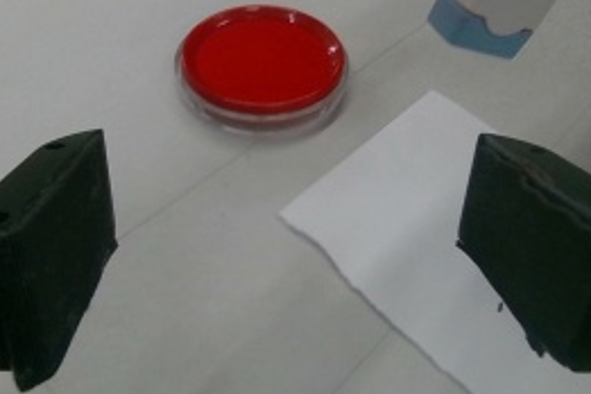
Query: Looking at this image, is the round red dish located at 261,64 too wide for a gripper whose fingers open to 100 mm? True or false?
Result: False
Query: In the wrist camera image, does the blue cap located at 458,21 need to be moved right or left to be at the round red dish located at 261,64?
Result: Left
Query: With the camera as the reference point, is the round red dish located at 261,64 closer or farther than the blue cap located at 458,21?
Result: Farther
